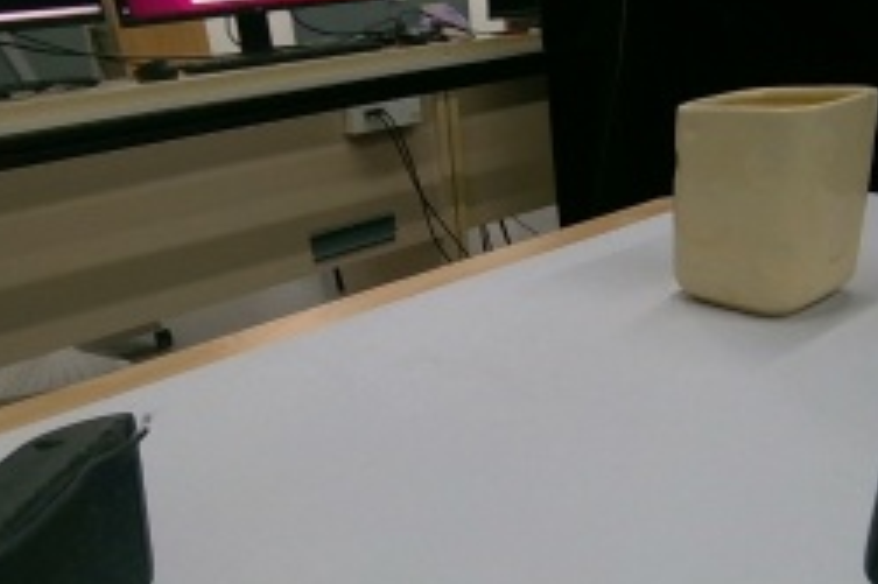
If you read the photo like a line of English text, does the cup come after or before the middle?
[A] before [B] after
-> B
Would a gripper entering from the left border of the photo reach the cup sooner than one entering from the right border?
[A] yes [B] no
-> B
